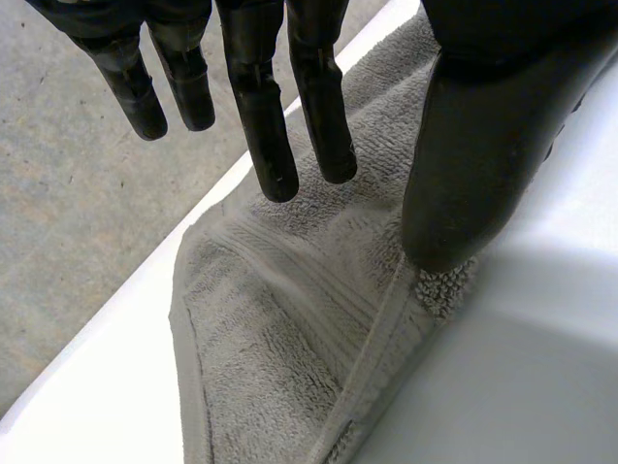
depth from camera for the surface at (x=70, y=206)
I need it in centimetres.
53.0 cm or so.
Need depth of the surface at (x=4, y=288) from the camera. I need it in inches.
19.8 in or so.
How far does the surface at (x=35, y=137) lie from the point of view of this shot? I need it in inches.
I'd say 19.9 in.
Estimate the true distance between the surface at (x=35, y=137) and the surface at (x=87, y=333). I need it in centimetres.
It comes to 27.2 cm.
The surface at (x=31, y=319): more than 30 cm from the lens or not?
yes
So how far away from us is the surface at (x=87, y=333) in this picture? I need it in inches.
20.3 in.
